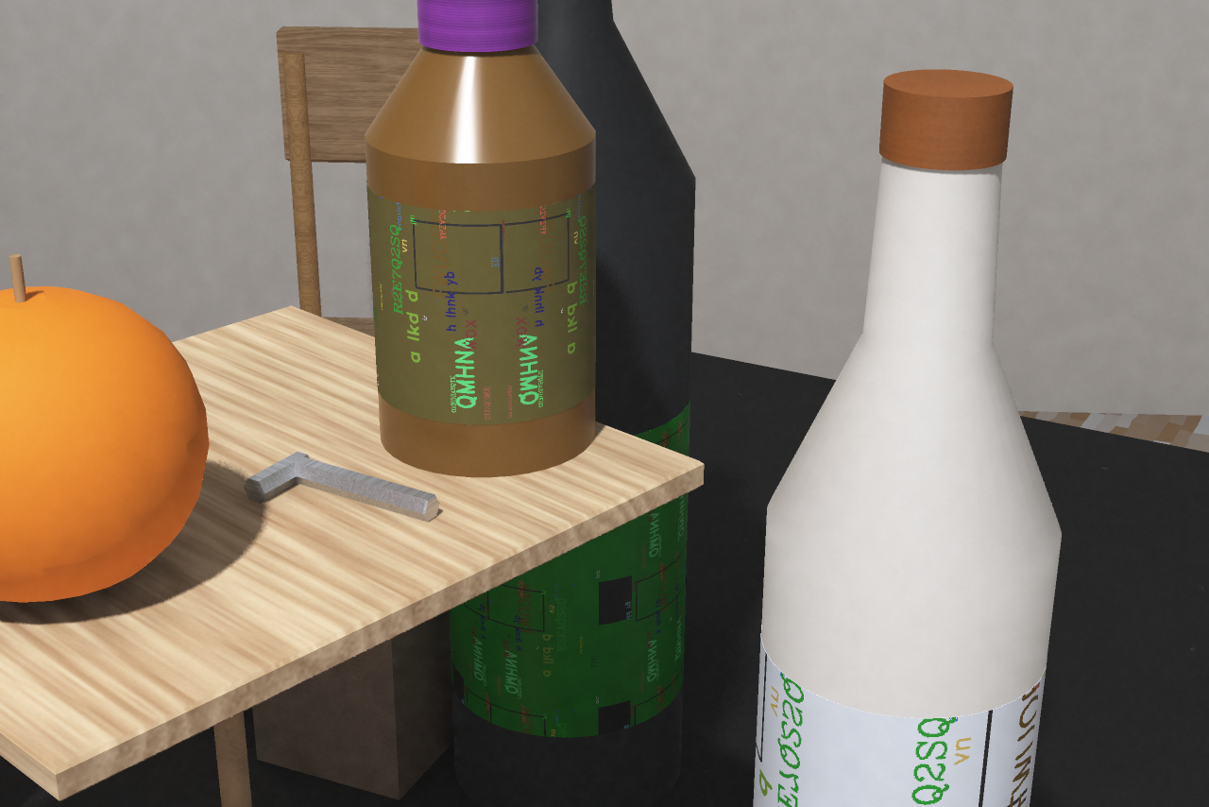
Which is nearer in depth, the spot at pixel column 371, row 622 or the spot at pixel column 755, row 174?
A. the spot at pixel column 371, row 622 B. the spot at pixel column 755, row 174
A
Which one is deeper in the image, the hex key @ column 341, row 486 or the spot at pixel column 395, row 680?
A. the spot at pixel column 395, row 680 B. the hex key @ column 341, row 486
A
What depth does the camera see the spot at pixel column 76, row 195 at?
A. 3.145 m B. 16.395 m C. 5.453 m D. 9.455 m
A
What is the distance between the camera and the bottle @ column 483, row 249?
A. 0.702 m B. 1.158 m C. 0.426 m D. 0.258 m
C
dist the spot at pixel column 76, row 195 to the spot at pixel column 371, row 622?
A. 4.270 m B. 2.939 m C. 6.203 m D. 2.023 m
B
